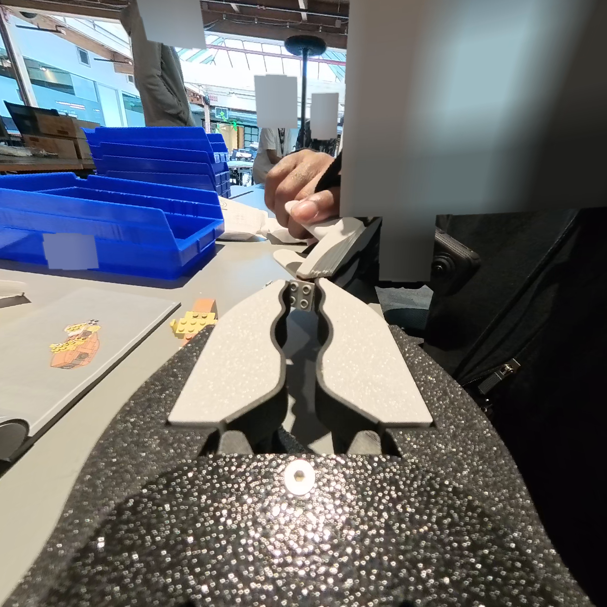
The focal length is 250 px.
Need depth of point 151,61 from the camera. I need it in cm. approximately 73.3 centimeters
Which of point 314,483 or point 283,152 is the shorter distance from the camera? point 314,483
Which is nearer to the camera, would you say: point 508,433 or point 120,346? point 508,433
